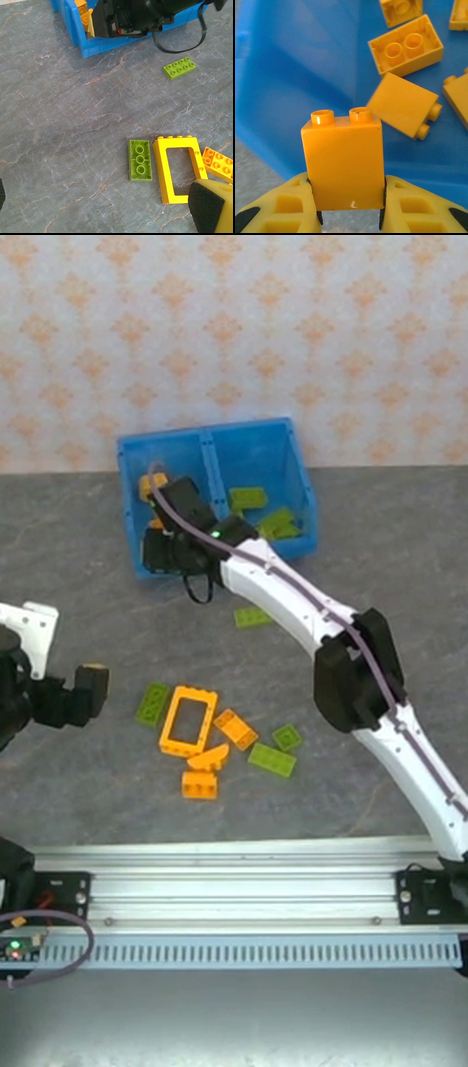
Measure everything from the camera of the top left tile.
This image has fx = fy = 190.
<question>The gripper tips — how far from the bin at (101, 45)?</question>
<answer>13.5 in.</answer>
